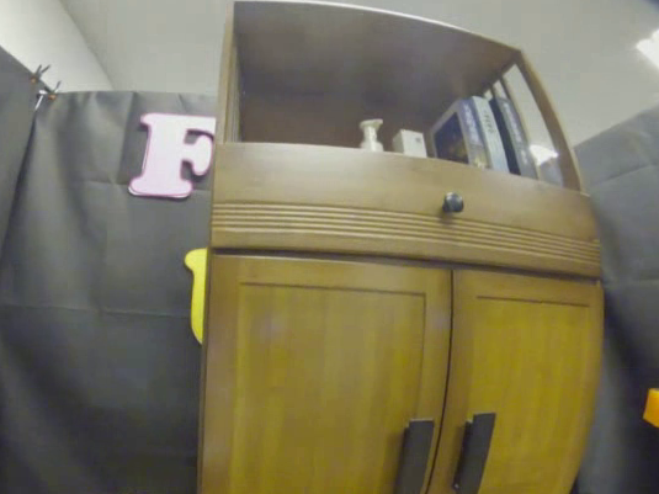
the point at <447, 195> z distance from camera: 523 mm
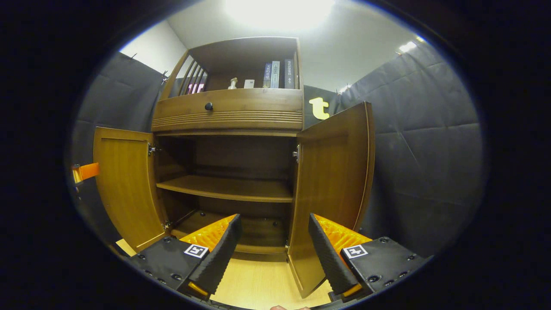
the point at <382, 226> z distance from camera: 570 mm
